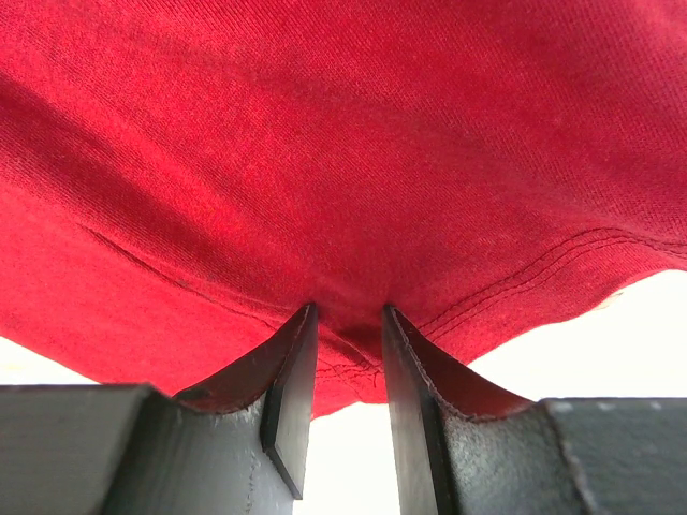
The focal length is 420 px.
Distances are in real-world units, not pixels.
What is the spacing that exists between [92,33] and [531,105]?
3.65 inches

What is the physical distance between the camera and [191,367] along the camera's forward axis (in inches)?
6.98

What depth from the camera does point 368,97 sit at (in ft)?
0.30

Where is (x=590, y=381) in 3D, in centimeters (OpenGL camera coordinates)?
(9.7, -4.7, -16.9)

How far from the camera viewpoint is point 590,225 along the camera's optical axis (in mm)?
114

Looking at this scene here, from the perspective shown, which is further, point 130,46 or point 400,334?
point 400,334

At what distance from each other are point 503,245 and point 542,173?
1.00 inches

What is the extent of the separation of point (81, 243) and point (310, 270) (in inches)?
2.78

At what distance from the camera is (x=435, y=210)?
0.375 ft

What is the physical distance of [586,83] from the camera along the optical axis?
0.281 ft

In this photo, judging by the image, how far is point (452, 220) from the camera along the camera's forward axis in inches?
4.55

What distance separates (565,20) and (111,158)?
11.1 centimetres

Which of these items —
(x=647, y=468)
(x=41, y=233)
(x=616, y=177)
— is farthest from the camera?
(x=41, y=233)

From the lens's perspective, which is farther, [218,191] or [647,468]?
[218,191]

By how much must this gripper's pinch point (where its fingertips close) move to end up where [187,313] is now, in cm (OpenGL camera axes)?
(-5.9, 0.0, -0.4)

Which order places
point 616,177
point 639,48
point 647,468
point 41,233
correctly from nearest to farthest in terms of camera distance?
point 647,468, point 639,48, point 616,177, point 41,233

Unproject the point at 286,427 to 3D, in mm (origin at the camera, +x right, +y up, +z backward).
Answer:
(-13, -32, -82)

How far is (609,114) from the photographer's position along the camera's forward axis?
90mm

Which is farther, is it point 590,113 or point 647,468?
point 590,113

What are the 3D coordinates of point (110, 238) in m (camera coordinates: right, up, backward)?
(-0.070, 0.007, -0.121)

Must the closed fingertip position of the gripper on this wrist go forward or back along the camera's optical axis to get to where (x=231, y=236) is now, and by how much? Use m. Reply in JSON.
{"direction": "back", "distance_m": 0.023}

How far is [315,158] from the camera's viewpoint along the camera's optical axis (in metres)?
0.11

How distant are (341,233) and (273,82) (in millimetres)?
45

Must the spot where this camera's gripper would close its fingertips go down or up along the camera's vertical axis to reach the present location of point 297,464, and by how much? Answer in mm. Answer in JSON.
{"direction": "down", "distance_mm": 30}

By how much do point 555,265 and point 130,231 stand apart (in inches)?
4.88

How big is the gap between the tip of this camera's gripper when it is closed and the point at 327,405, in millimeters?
57

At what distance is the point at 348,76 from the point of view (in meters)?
0.09
